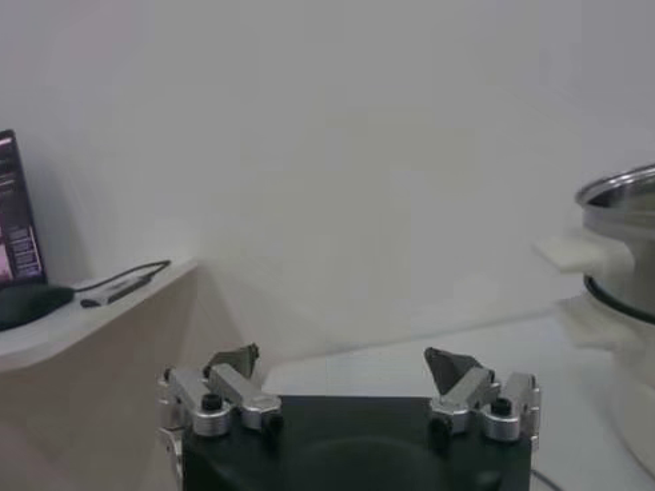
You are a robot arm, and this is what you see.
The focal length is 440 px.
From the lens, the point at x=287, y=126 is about 66 cm away.
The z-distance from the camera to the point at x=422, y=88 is 62 cm.
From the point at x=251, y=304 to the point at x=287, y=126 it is 29 cm.
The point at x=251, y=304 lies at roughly 73 cm from the camera.
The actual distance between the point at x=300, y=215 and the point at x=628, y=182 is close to 43 cm.
